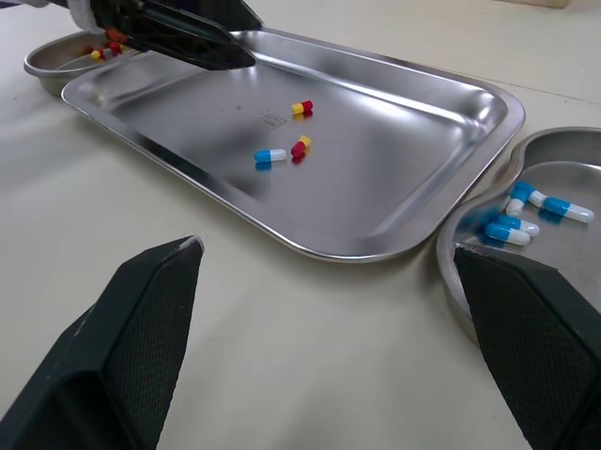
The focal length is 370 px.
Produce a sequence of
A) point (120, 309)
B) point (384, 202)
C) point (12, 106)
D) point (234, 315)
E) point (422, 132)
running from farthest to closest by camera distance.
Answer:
point (12, 106), point (422, 132), point (384, 202), point (234, 315), point (120, 309)

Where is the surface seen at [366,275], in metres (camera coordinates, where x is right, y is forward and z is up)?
(0.030, 0.171, -0.023)

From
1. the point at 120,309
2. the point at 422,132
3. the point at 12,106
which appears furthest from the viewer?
the point at 12,106

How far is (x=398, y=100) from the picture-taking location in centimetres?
29.8

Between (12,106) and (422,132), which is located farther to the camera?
(12,106)

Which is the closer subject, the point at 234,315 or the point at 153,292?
the point at 153,292

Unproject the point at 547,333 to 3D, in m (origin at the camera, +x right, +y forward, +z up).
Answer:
(0.044, 0.065, -0.019)

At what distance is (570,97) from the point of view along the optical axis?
0.301 meters

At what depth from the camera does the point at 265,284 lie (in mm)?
173

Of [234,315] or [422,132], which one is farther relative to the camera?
[422,132]

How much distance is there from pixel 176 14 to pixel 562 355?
0.253 m

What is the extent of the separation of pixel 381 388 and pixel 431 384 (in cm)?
1.9

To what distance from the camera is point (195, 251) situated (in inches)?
3.85

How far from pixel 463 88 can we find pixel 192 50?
7.49 inches

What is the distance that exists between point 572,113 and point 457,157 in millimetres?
123

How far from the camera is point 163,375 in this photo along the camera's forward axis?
0.243 ft

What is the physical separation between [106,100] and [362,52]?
220mm

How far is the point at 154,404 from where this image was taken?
70 mm

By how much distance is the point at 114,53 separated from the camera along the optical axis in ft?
1.320

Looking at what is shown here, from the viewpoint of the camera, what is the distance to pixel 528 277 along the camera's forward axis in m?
0.073

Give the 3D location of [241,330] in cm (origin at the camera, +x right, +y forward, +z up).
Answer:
(-2.6, 15.7, -4.4)

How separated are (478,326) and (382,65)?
0.263 m

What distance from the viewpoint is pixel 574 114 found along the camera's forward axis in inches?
11.02
